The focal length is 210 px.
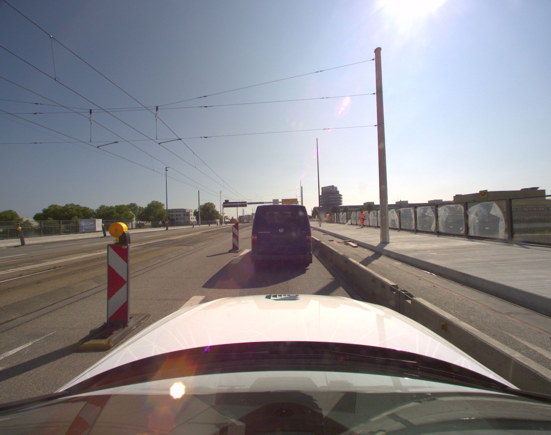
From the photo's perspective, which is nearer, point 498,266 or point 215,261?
point 498,266

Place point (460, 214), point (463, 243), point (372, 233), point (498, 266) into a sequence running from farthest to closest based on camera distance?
1. point (372, 233)
2. point (460, 214)
3. point (463, 243)
4. point (498, 266)

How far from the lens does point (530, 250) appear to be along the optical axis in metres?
6.73

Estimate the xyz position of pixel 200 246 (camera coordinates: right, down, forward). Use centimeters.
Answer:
(-420, 160, 1101)

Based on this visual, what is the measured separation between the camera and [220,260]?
744 centimetres

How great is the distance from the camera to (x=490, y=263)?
5.48 metres

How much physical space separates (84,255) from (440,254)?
13.0m

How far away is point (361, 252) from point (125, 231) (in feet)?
121

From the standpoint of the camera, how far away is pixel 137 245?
35.2 feet

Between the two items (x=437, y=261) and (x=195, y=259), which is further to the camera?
(x=195, y=259)

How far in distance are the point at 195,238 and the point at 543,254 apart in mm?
15703

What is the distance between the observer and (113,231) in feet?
111

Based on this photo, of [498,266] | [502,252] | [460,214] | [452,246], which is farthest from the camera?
[460,214]

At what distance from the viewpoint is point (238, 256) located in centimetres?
806

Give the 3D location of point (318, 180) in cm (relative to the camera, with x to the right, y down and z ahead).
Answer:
(531, -484, 2828)

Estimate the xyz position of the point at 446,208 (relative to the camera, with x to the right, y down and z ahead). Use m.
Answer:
(9.79, -0.43, 12.09)

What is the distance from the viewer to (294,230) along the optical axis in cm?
588

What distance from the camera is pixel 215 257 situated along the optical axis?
26.6 feet

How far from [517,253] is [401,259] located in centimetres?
322

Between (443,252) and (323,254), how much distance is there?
406 centimetres

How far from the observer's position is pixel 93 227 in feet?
98.3

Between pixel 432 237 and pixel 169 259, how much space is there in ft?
41.7
